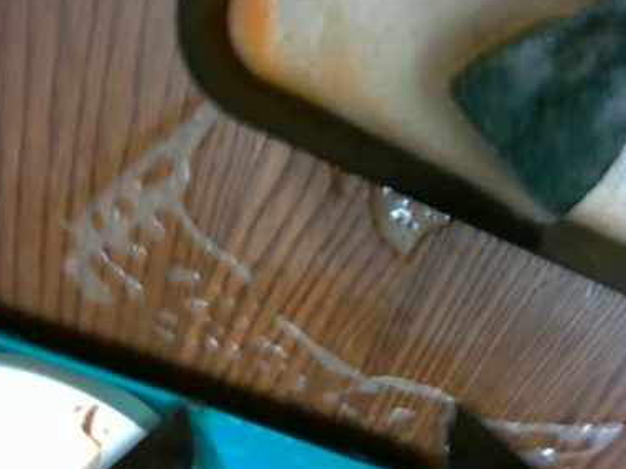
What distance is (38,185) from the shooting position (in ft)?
0.696

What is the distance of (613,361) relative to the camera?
0.695 ft

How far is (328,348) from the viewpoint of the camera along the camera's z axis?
22.9 cm

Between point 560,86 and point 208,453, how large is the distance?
22.2cm

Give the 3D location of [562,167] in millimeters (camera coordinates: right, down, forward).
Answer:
(69, -19, 147)

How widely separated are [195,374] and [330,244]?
0.095 meters

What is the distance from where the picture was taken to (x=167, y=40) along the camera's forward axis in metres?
0.180

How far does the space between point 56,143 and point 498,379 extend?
20.1 cm

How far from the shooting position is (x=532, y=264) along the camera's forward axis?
199 mm

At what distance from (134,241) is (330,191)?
84 mm

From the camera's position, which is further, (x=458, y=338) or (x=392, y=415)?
(x=392, y=415)

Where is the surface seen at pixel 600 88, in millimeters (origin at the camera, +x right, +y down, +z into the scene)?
(75, -38, 138)

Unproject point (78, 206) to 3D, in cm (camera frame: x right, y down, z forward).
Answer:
(-9.4, -1.1, 21.4)

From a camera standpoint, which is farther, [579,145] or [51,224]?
[51,224]

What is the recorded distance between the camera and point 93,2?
17.7cm

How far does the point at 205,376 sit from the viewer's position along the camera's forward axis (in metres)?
0.246

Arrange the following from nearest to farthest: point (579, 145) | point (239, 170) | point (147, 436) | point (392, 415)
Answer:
point (147, 436) < point (579, 145) < point (239, 170) < point (392, 415)

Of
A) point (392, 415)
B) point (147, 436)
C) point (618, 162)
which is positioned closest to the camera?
point (147, 436)

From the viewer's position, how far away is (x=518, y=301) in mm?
206

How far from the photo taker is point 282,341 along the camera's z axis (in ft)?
0.757

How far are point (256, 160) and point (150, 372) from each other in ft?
0.394

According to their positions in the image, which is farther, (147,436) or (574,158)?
(574,158)

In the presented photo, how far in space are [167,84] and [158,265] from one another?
7.5 cm
